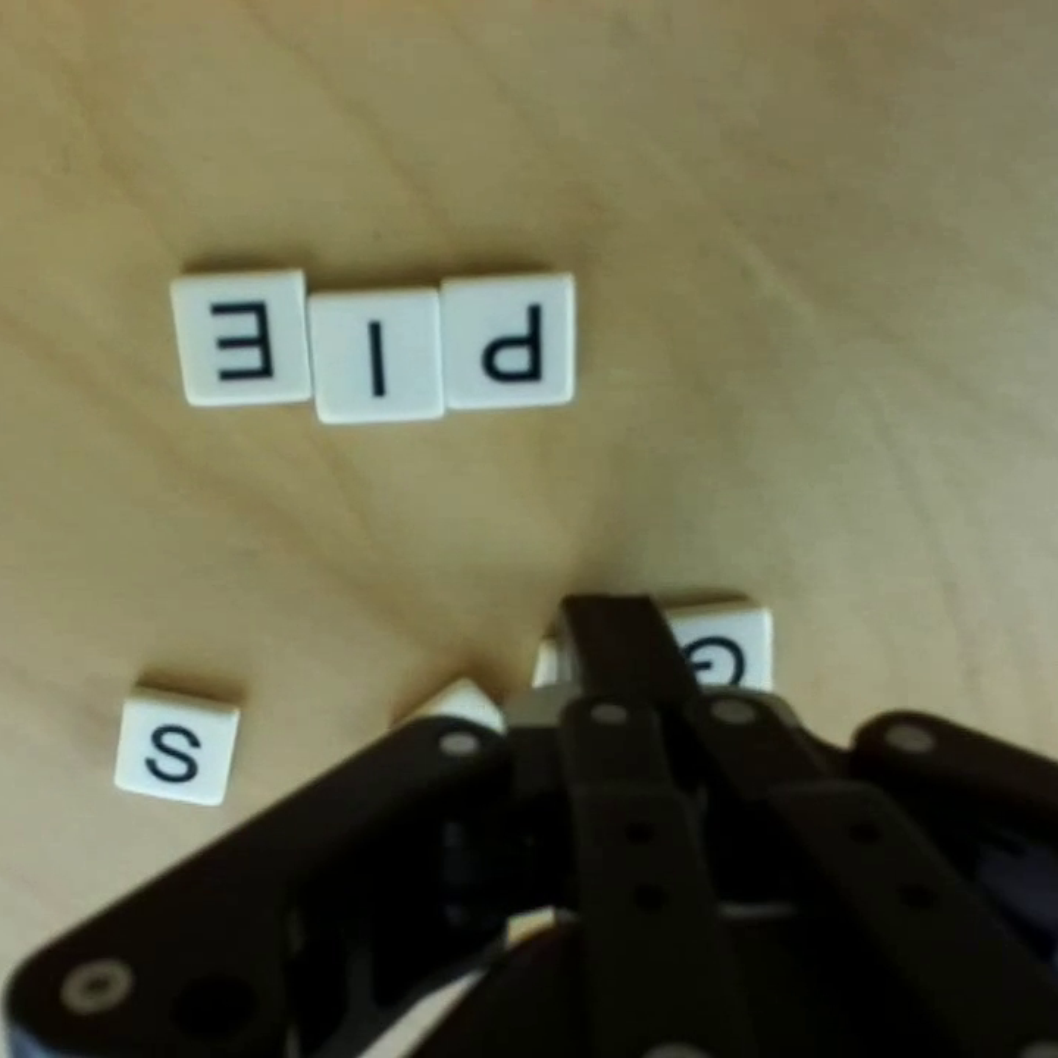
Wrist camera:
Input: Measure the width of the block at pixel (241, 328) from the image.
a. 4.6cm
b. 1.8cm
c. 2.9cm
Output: b
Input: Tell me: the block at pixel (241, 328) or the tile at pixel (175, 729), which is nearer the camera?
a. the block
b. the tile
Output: a
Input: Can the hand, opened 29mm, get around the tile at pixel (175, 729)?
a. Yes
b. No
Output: a
